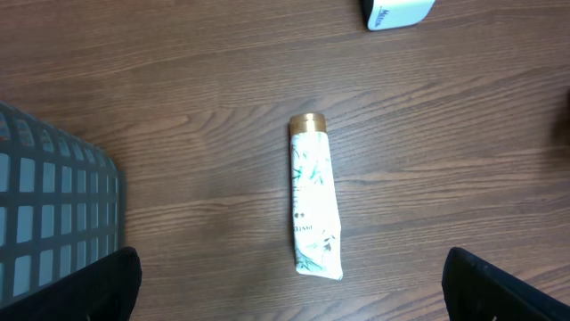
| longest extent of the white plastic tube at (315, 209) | 0.203 m. |
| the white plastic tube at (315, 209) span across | 0.053 m. |
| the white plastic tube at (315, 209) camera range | 0.355 m. |
